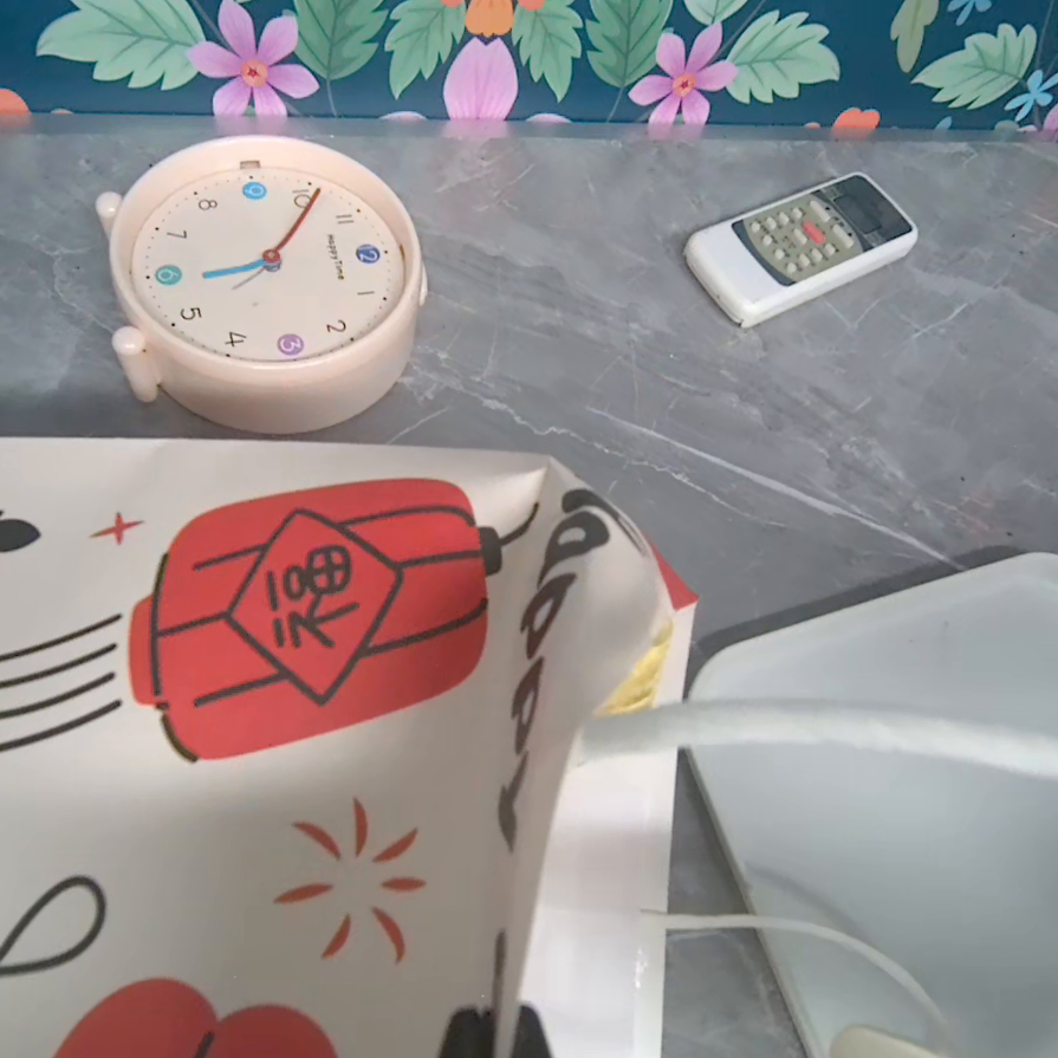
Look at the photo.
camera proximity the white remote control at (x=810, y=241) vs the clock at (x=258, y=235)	the clock
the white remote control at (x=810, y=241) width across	5.4 cm
